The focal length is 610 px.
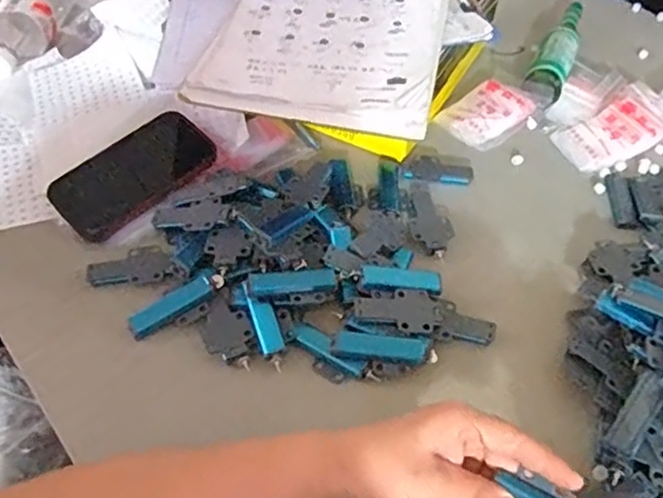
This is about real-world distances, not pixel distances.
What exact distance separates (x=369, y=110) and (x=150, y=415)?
0.320 meters

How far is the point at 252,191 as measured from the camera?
614 mm

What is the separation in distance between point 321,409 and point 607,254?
1.051ft

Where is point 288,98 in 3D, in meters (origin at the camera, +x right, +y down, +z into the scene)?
(-0.040, -0.138, 0.565)

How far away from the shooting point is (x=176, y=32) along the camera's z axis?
25.31 inches

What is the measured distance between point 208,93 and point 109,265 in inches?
7.20

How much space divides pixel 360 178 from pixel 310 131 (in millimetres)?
90

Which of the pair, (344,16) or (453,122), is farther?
(453,122)

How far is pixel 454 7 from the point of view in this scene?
0.705 meters

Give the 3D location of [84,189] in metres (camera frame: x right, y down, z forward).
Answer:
(-0.246, -0.060, 0.611)

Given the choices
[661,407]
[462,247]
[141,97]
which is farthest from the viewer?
[141,97]

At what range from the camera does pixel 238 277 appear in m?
0.551

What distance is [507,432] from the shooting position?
0.360 meters

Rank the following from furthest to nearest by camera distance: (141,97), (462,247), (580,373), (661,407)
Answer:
1. (141,97)
2. (462,247)
3. (580,373)
4. (661,407)

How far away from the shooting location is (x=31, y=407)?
2.618ft

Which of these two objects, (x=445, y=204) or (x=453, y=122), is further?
(x=453, y=122)

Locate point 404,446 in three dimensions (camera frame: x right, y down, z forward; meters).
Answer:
(0.043, 0.118, 0.366)

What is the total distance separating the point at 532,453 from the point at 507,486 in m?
0.030

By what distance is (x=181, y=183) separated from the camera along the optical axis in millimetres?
632

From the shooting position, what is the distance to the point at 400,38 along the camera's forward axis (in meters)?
0.636

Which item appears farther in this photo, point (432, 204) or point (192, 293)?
point (432, 204)

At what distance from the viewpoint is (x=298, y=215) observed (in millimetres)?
590

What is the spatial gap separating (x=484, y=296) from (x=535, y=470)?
9.49 inches
